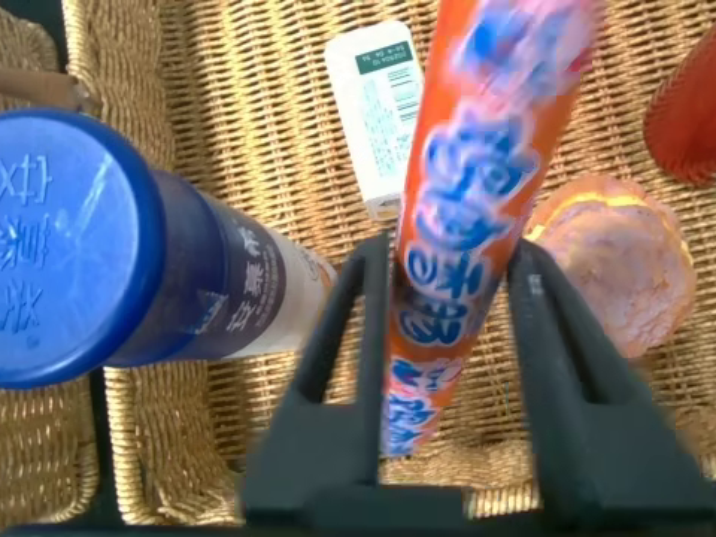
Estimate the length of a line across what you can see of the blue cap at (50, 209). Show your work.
True size ≈ 4.6 cm
Edges: (50, 111), (50, 382)
Apparent size = 382 - 111 = 271 px
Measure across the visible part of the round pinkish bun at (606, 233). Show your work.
True size ≈ 7.4 cm
Edges: (566, 184), (680, 324)
Apparent size = √((680 - 566)² + (324 - 184)²) = 181 px
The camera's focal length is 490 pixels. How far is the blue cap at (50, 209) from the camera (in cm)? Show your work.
Distance from the camera = focal length × true size / apparent size = 490 × 4.6 / 271 = 8.3 cm
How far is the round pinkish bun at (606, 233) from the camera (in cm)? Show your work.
Distance from the camera = focal length × true size / apparent size = 490 × 7.4 / 181 = 20.0 cm
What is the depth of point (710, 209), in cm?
23.7
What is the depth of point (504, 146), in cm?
8.6
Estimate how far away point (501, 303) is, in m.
0.248
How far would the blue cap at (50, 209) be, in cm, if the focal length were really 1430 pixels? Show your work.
Distance from the camera = focal length × true size / apparent size = 1430 × 4.6 / 271 = 24.3 cm
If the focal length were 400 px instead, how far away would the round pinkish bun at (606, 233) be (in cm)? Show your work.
Distance from the camera = focal length × true size / apparent size = 400 × 7.4 / 181 = 16.4 cm
